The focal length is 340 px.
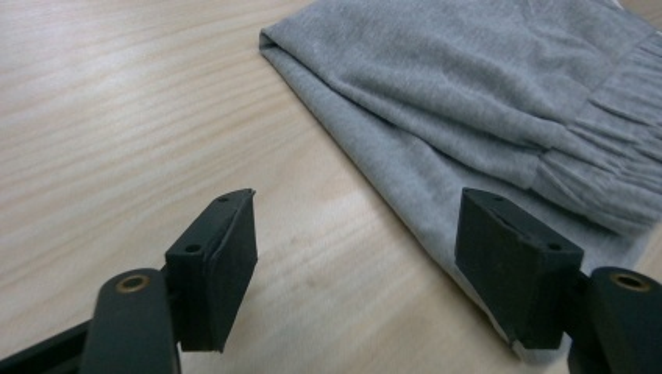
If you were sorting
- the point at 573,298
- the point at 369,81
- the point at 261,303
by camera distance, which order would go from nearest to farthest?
the point at 573,298 → the point at 261,303 → the point at 369,81

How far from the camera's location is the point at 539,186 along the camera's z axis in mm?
140

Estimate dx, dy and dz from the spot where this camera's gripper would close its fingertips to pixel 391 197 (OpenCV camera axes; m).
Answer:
(0.015, -0.003, 0.029)

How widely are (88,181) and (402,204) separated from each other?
0.404 feet

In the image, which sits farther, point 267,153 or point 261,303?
point 267,153

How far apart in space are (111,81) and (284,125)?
0.083 meters

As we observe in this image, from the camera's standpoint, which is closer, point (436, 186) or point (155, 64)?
point (436, 186)

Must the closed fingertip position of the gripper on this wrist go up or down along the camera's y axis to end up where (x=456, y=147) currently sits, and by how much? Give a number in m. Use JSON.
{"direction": "up", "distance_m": 0.025}

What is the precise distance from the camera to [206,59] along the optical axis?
175 mm

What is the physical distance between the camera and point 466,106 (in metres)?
0.150

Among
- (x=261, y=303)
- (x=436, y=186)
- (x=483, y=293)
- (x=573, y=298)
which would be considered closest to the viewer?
(x=573, y=298)

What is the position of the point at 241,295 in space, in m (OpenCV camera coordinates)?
(-0.023, 0.028, 0.086)

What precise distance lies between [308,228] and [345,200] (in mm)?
21

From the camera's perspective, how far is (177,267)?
2.60 inches

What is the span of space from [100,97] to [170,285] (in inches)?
4.96

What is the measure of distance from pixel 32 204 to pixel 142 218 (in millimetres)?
38

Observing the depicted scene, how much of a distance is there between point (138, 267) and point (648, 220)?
0.191 metres

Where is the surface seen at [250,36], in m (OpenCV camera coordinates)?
(-0.046, -0.086, 0.192)

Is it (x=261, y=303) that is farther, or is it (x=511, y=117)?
(x=511, y=117)

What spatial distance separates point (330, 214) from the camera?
0.458ft

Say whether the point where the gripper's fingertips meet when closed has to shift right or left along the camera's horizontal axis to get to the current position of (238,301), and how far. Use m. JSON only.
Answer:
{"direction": "left", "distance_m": 0.033}

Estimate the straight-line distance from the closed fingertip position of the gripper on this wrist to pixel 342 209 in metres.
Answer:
0.029

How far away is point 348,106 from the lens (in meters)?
0.165

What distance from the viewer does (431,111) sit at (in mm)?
156

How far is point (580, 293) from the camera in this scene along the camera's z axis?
66 millimetres

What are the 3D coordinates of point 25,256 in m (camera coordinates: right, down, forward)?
(-0.101, 0.023, 0.112)

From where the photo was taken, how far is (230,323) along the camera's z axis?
0.078 meters
